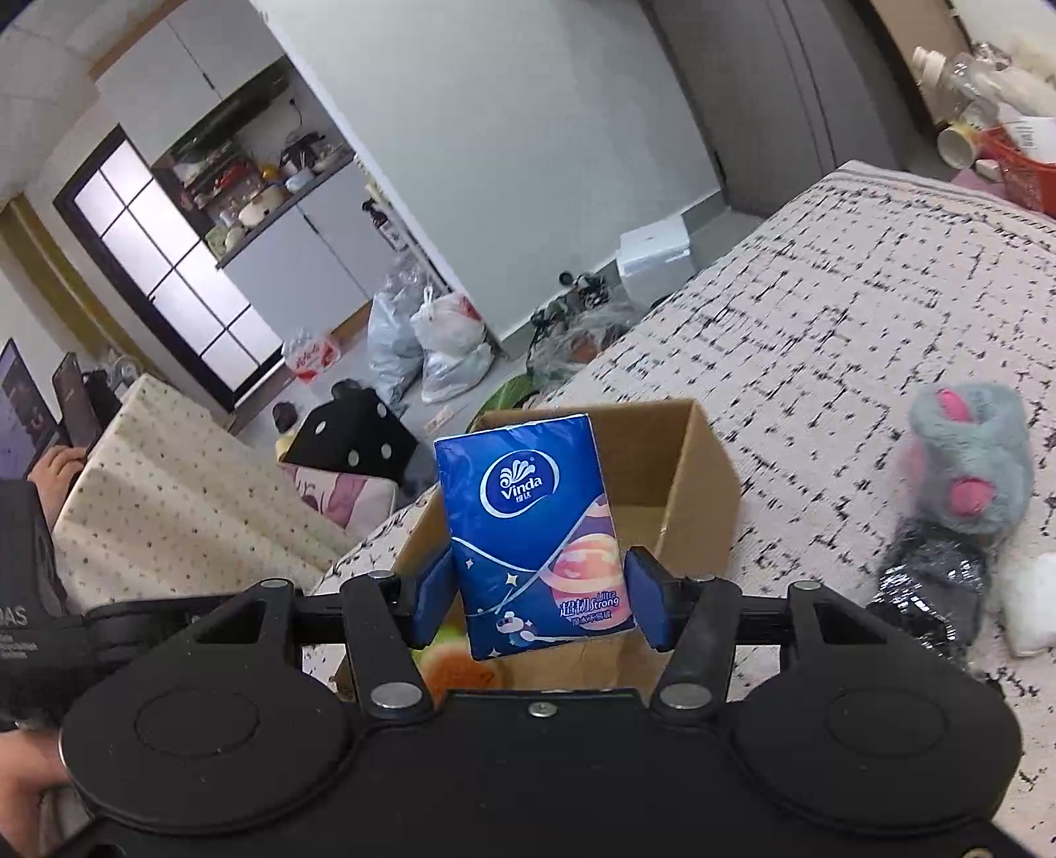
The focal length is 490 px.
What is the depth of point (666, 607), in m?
0.093
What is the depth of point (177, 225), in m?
2.041
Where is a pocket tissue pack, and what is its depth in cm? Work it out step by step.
Position in the image: (529, 523)
Edges: (511, 426), (554, 644)
Size in the image = √((554 - 511)² + (644 - 426)²) = 222 px
Physical size ≈ 6.1 cm
Distance = focal length × physical size / size in the image = 490 × 6.1 / 222 = 13.5 cm
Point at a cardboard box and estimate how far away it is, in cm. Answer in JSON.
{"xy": [684, 484], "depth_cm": 20.6}
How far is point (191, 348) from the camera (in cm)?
241.0
